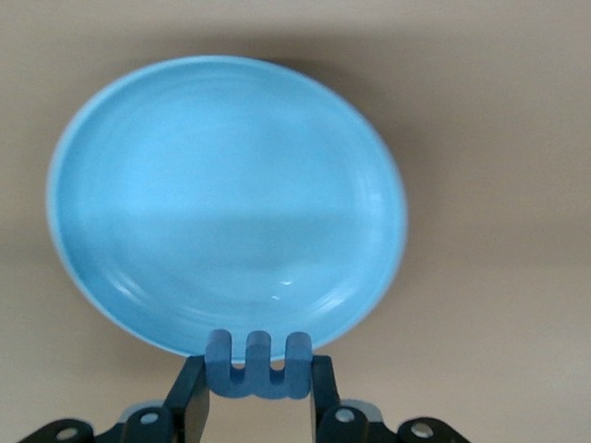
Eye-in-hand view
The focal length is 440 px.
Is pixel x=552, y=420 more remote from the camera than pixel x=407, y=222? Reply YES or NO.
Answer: YES
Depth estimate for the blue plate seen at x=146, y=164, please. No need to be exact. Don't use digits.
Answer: ten inches
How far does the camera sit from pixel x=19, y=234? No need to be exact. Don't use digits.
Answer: eleven inches
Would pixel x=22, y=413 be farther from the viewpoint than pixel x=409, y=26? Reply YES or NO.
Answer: YES
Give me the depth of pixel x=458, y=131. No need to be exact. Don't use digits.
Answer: ten inches
